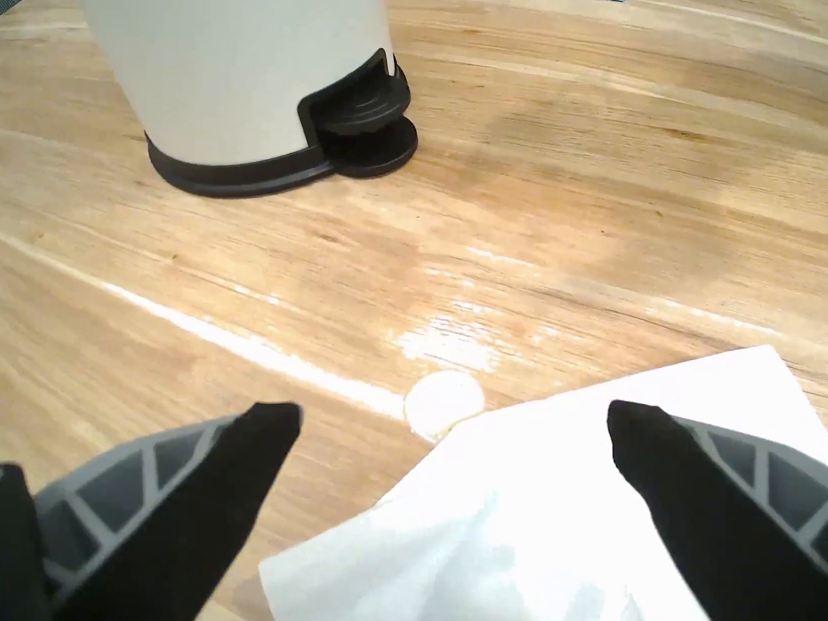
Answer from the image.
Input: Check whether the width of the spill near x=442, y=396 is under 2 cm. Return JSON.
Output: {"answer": false}
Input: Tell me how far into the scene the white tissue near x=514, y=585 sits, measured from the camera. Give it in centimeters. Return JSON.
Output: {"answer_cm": 15.8}
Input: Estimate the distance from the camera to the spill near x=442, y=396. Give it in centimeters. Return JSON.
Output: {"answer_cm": 20.2}
